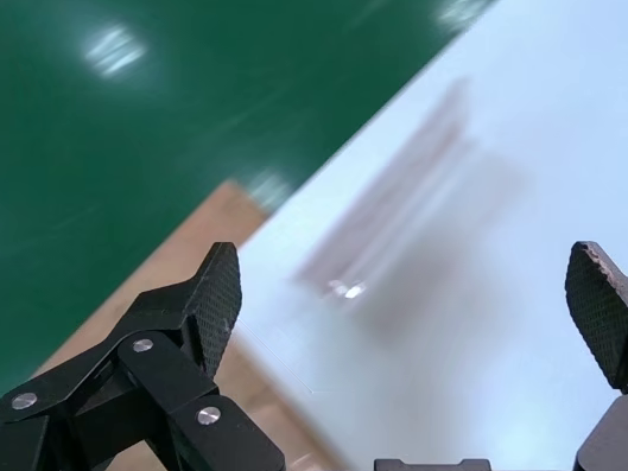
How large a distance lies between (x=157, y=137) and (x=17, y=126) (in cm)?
11.7

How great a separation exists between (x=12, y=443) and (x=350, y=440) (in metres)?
0.302

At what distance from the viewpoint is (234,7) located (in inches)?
16.85

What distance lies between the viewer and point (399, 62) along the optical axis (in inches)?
15.81

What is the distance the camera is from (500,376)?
0.350 m

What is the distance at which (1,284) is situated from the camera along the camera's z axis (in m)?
0.414

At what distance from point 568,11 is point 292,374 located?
0.352m

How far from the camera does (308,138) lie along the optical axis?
1.320 feet

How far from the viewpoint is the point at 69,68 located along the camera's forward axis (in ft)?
1.440

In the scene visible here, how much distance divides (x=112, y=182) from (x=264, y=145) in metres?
0.122

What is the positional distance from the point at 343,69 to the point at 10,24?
0.936 ft

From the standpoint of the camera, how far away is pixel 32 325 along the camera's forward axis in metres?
0.405

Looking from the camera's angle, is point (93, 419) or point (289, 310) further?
point (289, 310)

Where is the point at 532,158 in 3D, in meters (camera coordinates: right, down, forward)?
(0.164, -0.058, 0.372)

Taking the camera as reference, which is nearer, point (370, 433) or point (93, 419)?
point (93, 419)

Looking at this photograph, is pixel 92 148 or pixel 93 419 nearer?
pixel 93 419

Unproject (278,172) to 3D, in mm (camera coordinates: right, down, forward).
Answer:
(-26, -48, 400)

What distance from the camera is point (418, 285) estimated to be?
36.8cm

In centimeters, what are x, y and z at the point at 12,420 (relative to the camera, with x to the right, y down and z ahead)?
(-5.2, 3.2, 9.4)

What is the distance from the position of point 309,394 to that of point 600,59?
1.104 feet

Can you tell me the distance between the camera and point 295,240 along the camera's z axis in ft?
1.262
